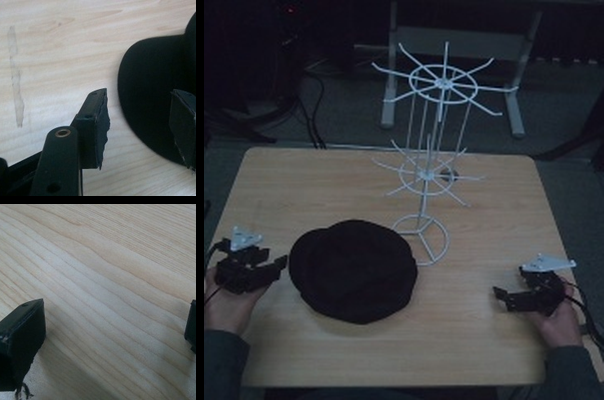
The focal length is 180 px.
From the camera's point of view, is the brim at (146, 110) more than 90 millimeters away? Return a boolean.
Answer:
true
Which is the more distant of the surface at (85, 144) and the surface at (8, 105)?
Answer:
surface at (8, 105)
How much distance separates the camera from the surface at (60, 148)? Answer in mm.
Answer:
65
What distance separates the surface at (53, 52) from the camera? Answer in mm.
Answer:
229
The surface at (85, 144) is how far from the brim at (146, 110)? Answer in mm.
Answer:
112
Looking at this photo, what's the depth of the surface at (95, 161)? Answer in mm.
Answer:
80
